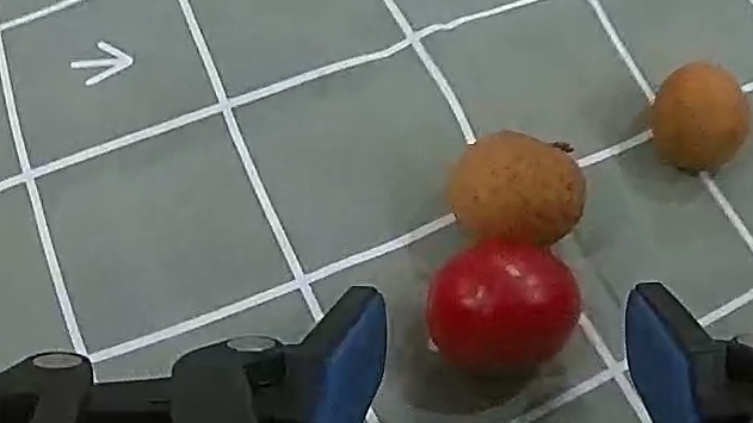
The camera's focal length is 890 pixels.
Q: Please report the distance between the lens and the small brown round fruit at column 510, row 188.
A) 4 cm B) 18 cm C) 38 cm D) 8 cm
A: B)
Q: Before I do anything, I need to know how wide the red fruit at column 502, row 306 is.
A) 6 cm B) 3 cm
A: B)
